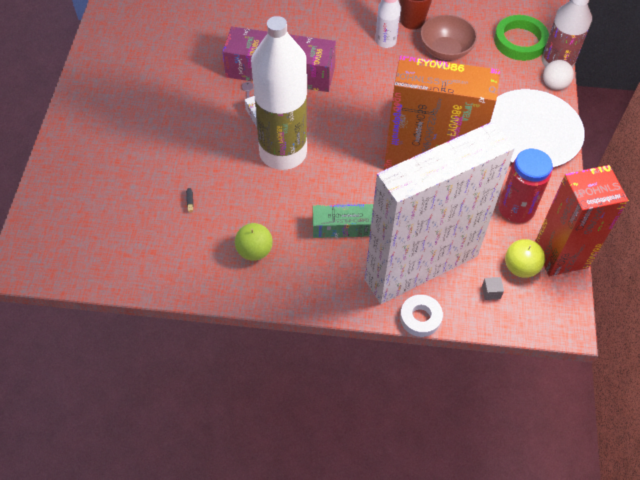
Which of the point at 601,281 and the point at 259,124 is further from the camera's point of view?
the point at 601,281

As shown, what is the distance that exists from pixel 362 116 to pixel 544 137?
1.124 feet

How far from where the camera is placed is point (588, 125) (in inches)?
106.90

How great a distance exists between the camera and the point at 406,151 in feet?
4.602

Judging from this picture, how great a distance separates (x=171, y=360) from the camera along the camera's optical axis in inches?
88.62

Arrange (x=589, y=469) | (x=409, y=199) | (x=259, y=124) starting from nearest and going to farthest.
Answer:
1. (x=409, y=199)
2. (x=259, y=124)
3. (x=589, y=469)

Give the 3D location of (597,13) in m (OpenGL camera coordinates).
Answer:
(0.875, 0.714, -2.529)

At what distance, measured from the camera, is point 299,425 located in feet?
7.070

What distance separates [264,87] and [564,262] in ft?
1.853

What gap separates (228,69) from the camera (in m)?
1.555

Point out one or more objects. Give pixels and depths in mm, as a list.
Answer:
- box [580,219]: 1199 mm

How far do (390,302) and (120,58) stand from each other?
2.458 feet

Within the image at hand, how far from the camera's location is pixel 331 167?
1463mm

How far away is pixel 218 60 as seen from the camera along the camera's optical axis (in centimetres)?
160.1

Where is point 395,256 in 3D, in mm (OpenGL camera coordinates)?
(113, -25, -1196)

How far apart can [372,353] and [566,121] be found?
98.5 cm

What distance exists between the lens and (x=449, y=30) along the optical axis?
163.3cm

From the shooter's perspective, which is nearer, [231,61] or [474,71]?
[474,71]
